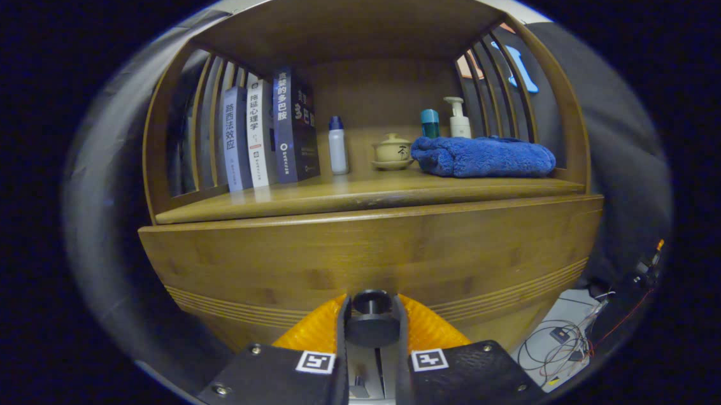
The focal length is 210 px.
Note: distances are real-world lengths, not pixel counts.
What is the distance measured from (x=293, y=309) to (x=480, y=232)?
0.540 ft

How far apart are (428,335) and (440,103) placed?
1.810 ft

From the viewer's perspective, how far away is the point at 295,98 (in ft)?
1.095

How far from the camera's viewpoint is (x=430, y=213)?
13.1cm

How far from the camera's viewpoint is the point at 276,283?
144mm

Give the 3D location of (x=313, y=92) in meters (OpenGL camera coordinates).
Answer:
(-0.124, 0.327, -0.454)

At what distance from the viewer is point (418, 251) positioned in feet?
0.440

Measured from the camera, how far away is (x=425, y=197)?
0.149 metres

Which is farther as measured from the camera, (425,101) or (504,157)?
(425,101)

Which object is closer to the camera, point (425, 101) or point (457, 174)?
point (457, 174)

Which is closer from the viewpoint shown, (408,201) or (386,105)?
(408,201)

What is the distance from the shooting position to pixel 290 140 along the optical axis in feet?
1.077

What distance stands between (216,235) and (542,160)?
358mm

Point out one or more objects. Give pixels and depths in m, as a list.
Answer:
- teal bottle (430, 123): 0.373 m
- countertop (317, 202): 0.157 m
- lidded tea cup (393, 151): 0.376 m
- white bottle (338, 146): 0.393 m
- pump bottle (458, 118): 0.377 m
- folded blue towel (483, 157): 0.192 m

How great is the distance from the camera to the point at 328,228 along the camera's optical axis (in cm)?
13.6

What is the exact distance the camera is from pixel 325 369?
0.051 metres

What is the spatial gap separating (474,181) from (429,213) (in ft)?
0.268

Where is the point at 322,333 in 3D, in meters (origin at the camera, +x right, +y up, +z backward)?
(-0.021, -0.076, -0.085)
